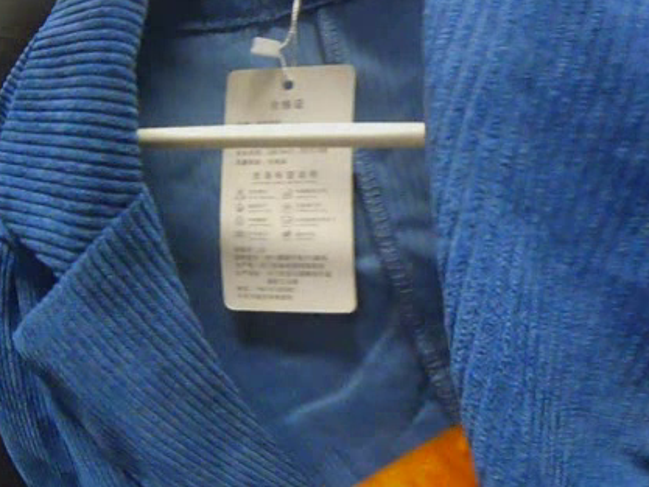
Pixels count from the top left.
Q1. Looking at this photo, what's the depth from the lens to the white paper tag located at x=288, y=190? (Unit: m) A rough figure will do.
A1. 0.18m.

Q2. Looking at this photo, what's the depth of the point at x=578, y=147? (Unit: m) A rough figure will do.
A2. 0.08m.

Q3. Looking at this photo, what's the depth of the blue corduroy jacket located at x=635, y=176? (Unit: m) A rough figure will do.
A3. 0.07m.

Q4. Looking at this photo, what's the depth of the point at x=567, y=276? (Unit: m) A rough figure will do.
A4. 0.08m.

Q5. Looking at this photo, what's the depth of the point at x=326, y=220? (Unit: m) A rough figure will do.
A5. 0.17m.

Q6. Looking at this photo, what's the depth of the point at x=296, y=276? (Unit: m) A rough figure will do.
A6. 0.18m.

